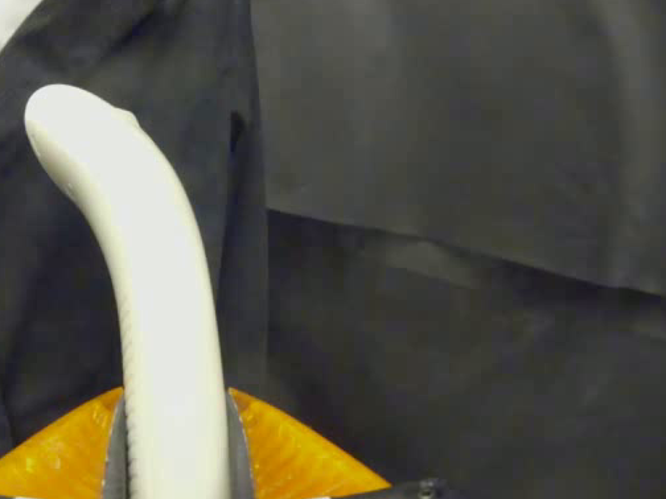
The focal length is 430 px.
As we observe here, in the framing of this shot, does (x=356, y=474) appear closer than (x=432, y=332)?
Yes

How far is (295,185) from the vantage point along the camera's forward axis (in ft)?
1.840

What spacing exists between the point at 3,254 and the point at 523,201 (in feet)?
1.423

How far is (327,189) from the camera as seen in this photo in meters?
0.533

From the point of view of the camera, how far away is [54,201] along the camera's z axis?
18.0 cm

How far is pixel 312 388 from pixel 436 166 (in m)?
0.378

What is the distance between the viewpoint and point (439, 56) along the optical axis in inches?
16.87

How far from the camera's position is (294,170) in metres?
0.561

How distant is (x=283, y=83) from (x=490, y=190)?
33.6 centimetres

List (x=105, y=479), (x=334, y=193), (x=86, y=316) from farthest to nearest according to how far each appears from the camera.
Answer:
(x=334, y=193) → (x=86, y=316) → (x=105, y=479)

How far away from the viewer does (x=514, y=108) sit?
0.390m

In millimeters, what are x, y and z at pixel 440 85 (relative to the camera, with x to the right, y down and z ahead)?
(134, -200, 434)

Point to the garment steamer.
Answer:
(148,293)

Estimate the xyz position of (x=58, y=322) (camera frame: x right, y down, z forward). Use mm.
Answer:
(-149, 51, 199)

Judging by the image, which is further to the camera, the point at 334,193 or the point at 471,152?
the point at 334,193

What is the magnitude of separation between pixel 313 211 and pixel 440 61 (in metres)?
0.268

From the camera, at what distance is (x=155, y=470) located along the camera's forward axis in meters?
0.084

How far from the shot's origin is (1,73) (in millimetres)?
133
